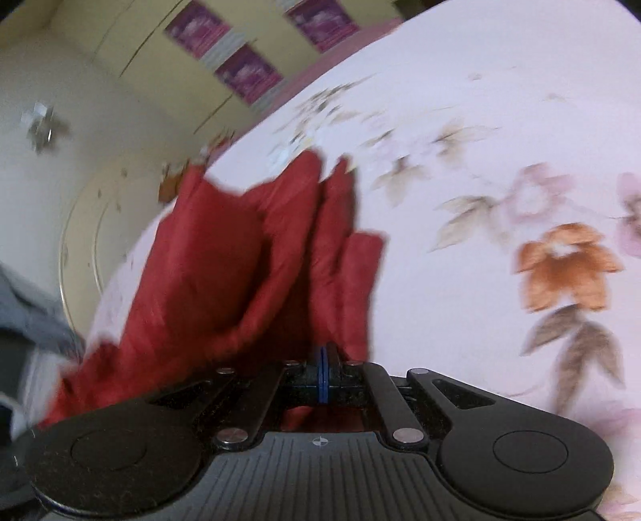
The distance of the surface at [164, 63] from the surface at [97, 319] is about 200.7 centimetres.
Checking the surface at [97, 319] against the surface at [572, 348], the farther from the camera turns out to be the surface at [97, 319].
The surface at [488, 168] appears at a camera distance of 16.1 centimetres.
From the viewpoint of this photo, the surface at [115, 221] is 135.5 centimetres away.
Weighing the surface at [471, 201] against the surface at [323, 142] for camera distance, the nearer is the surface at [471, 201].
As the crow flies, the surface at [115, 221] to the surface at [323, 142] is 154.1 centimetres.
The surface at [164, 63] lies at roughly 162.1 centimetres from the camera.
